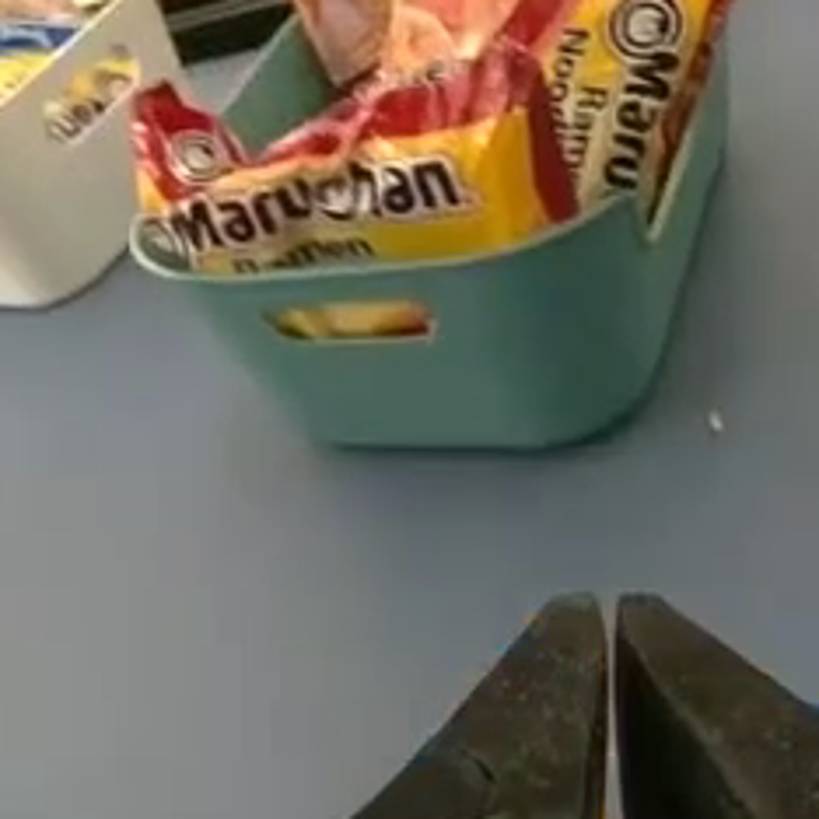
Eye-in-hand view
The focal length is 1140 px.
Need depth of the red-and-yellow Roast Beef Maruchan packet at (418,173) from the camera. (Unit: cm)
I'd estimate 25.0cm.
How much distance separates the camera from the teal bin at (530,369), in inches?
Around 11.3in.
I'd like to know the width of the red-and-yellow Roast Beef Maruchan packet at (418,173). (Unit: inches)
I'd say 1.4in.
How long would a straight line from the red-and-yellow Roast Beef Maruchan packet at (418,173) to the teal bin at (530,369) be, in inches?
About 2.4in.
